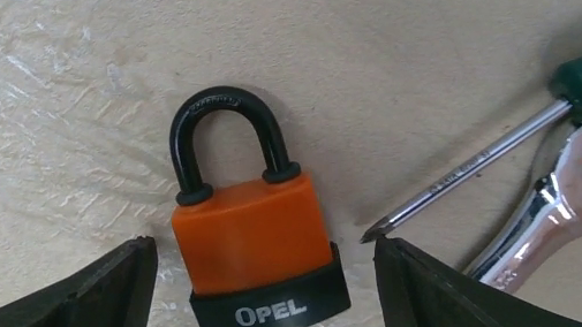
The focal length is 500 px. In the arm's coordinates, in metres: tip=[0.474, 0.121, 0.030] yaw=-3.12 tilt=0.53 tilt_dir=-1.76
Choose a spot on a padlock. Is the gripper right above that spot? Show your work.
Padlock: at (258, 251)
Going straight down, the gripper lands at: (266, 232)
Error right in the picture ≈ -0.004 m
Error up in the picture ≈ -0.001 m
Picture right, in the arm's axes = (cos(yaw), sin(yaw)) = (cos(-3.12), sin(-3.12)) = (-1.000, -0.022)
Picture up, in the arm's axes = (-sin(yaw), cos(yaw)) = (0.022, -1.000)
Move = error right * picture right + error up * picture up = -0.004 * (-1.000, -0.022) + (-0.001) * (0.022, -1.000) = (0.004, 0.001) m
Target = tip + move = (0.474, 0.121) + (0.004, 0.001) = (0.478, 0.122) m
Distance to move = sqrt(0.004^2 + 0.001^2) = 0.004 m
Lined up (within 0.02 m)? 0.004 < 0.02, so yes
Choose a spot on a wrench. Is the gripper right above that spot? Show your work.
Wrench: at (574, 205)
Going straight down, the gripper lands at: (266, 232)
Error right in the picture ≈ 0.101 m
Error up in the picture ≈ 0.002 m
Picture right, in the arm's axes = (cos(yaw), sin(yaw)) = (cos(-3.12), sin(-3.12)) = (-1.000, -0.022)
Picture up, in the arm's axes = (-sin(yaw), cos(yaw)) = (0.022, -1.000)
Move = error right * picture right + error up * picture up = 0.101 * (-1.000, -0.022) + 0.002 * (0.022, -1.000) = (-0.101, -0.004) m
Target = tip + move = (0.474, 0.121) + (-0.101, -0.004) = (0.373, 0.117) m
Distance to move = sqrt((-0.101)^2 + (-0.004)^2) = 0.101 m
Lined up (within 0.02 m)? 0.101 >= 0.02, so no
